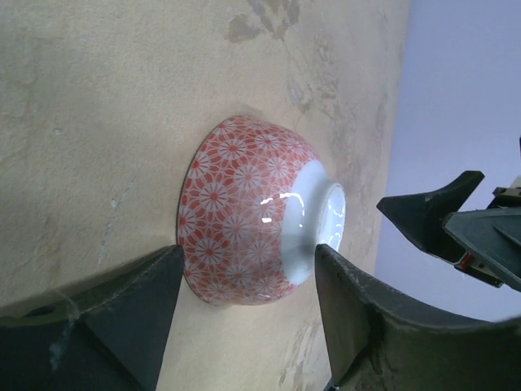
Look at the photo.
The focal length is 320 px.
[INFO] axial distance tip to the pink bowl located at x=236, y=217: 1 cm.
